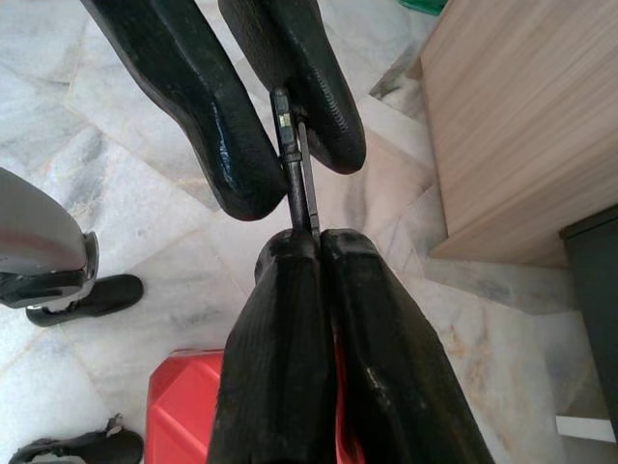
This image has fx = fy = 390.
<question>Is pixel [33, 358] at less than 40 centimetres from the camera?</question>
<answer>no</answer>
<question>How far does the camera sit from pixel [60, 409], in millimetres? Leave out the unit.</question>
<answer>628</answer>
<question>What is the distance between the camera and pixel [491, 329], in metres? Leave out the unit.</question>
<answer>0.878</answer>
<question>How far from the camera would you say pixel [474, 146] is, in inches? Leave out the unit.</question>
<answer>30.7</answer>
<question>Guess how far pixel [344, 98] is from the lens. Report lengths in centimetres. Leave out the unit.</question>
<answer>9.4</answer>
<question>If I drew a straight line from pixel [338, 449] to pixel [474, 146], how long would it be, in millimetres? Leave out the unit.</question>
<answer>815</answer>
